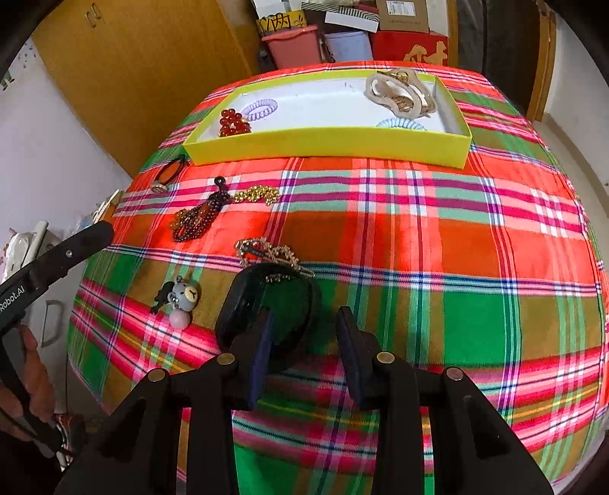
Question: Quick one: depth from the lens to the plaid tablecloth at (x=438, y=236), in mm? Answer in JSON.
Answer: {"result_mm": 134}

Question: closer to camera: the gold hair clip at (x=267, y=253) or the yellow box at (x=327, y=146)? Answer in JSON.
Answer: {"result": "gold hair clip"}

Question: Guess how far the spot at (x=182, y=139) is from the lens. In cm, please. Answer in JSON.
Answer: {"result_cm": 30.3}

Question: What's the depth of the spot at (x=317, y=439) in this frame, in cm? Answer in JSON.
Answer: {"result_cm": 9.4}

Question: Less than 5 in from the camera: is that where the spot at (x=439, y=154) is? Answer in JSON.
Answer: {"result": false}

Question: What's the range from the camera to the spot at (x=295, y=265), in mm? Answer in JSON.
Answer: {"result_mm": 146}

